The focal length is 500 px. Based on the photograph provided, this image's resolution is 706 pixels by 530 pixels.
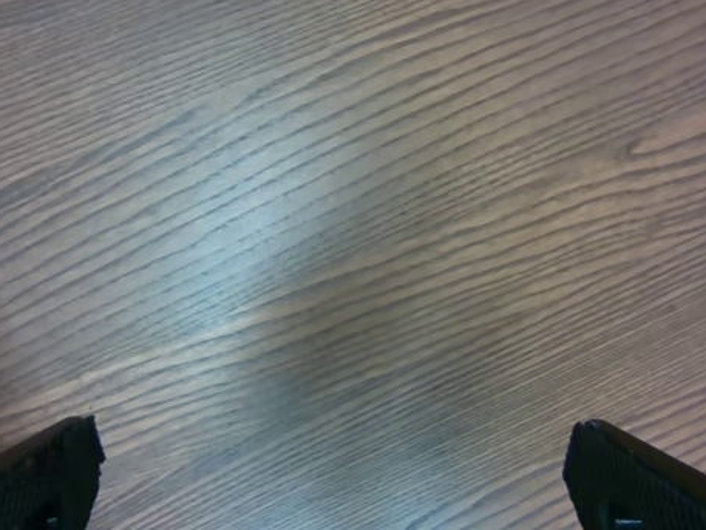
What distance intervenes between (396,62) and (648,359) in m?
0.251

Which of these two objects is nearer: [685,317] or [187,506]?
[187,506]

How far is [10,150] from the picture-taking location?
0.280 metres

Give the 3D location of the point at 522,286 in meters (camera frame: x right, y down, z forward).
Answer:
(0.107, 0.014, 0.321)

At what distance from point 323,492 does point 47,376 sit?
0.593 feet

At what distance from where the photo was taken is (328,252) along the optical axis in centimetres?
30.5

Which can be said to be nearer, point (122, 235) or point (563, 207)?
point (122, 235)

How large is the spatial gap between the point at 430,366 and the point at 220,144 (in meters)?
0.187

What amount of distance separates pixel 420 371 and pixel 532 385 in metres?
0.073

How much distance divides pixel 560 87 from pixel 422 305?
0.533 feet

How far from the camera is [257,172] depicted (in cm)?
29.8

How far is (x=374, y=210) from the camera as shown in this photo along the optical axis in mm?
308

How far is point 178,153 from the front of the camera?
0.292m

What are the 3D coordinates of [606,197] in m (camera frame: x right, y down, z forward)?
(0.162, -0.043, 0.326)

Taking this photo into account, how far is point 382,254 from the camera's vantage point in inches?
12.18

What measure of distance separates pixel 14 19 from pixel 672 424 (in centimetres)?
47.9

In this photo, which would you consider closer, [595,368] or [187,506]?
[187,506]

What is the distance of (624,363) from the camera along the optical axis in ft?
1.090

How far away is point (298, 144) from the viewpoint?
0.986ft

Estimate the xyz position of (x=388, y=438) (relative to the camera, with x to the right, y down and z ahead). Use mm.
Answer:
(22, 108, 315)

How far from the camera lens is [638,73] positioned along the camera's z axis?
1.067 ft
